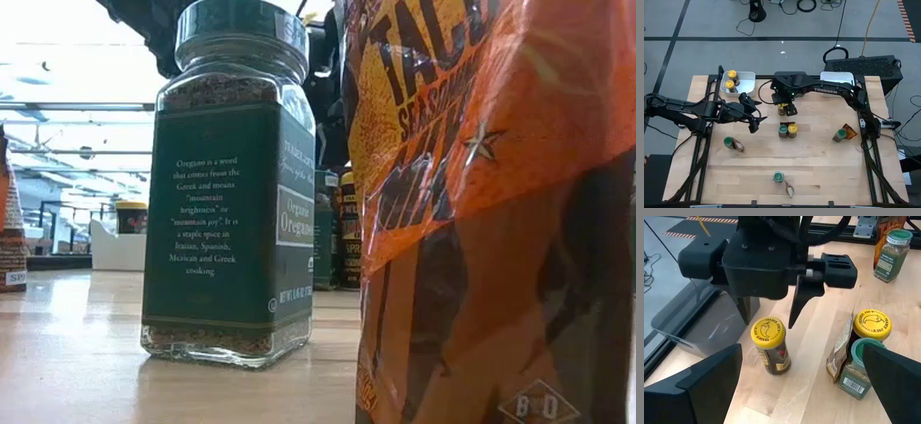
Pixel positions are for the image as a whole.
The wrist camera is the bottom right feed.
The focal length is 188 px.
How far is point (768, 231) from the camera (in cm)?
15.1
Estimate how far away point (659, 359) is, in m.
0.375
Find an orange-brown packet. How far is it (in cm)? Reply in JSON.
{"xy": [840, 352], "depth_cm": 25.7}
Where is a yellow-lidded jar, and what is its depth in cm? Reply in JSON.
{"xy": [872, 326], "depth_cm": 24.7}
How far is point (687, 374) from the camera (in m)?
0.067
